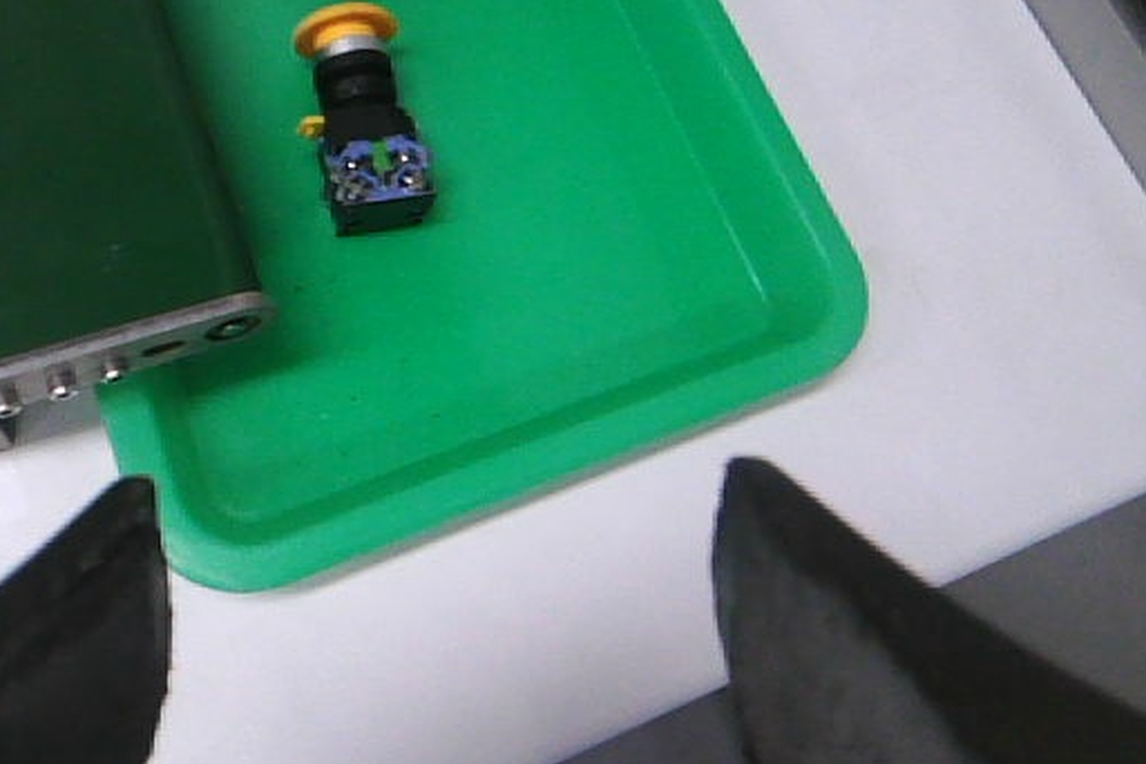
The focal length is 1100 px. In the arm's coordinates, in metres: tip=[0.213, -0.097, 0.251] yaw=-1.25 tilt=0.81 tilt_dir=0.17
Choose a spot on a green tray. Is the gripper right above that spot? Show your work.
Green tray: pixel (709, 220)
Spot straight below the gripper: (341, 695)
Error right in the picture ≈ 0.139 m
Error up in the picture ≈ 0.169 m
Picture right, in the arm's axes = (cos(yaw), sin(yaw)) = (cos(-1.25), sin(-1.25)) = (0.315, -0.949)
Picture up, in the arm's axes = (-sin(yaw), cos(yaw)) = (0.949, 0.315)
Move = error right · picture right + error up · picture up = 0.139 · (0.315, -0.949) + 0.169 · (0.949, 0.315) = (0.204, -0.079) m
Target = tip + move = (0.213, -0.097) + (0.204, -0.079) = (0.417, -0.176) m
Distance to move = √(0.204² + (-0.079)²) = 0.219 m
Lined up (within 0.02 m)? 0.219 ≥ 0.02, so no
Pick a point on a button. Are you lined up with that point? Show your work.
Button: pixel (363, 121)
Spot straight below the gripper: (341, 695)
Error right in the picture ≈ 0.002 m
Error up in the picture ≈ 0.181 m
Picture right, in the arm's axes = (cos(yaw), sin(yaw)) = (cos(-1.25), sin(-1.25)) = (0.315, -0.949)
Picture up, in the arm's axes = (-sin(yaw), cos(yaw)) = (0.949, 0.315)
Move = error right · picture right + error up · picture up = 0.002 · (0.315, -0.949) + 0.181 · (0.949, 0.315) = (0.172, 0.055) m
Target = tip + move = (0.213, -0.097) + (0.172, 0.055) = (0.385, -0.042) m
Distance to move = √(0.172² + 0.055²) = 0.181 m
Lined up (within 0.02 m)? 0.181 ≥ 0.02, so no
